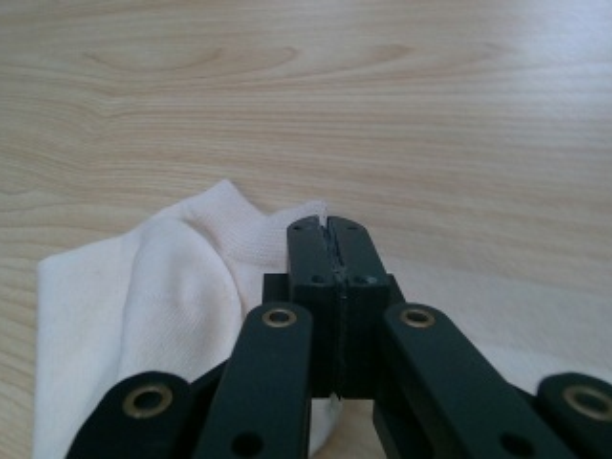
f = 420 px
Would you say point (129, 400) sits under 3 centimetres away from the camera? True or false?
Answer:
false
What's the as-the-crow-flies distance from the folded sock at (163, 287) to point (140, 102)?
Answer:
~12.6 centimetres
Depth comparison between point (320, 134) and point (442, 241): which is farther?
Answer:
Point (320, 134) sits farther back.
